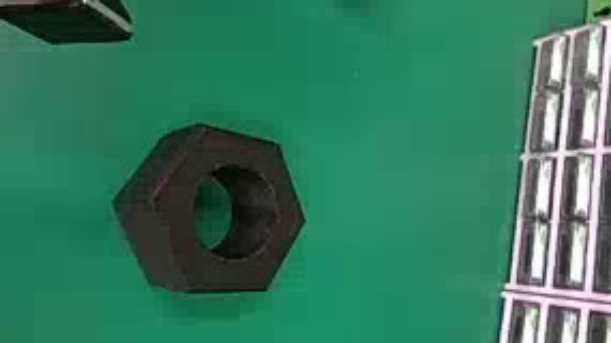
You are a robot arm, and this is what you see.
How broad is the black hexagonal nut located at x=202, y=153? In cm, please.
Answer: 9.7 centimetres or so.
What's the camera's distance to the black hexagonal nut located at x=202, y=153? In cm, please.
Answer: Looks like 23.3 centimetres.
